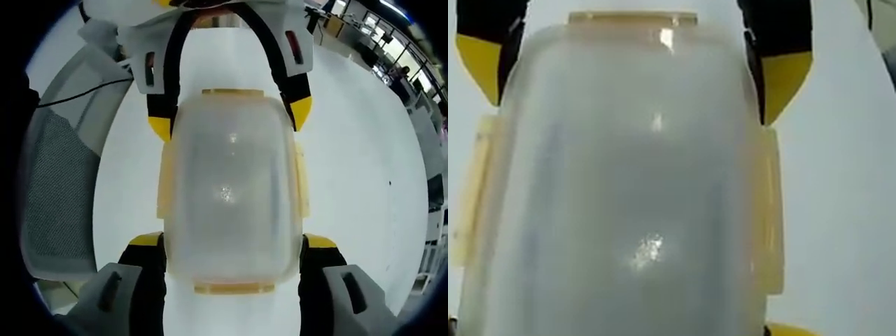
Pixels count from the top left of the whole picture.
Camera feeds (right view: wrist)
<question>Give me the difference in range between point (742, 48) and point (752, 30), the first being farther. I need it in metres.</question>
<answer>0.127</answer>
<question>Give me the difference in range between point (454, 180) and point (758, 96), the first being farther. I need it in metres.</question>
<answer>0.049</answer>
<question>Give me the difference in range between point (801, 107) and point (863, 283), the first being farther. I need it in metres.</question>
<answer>0.042</answer>
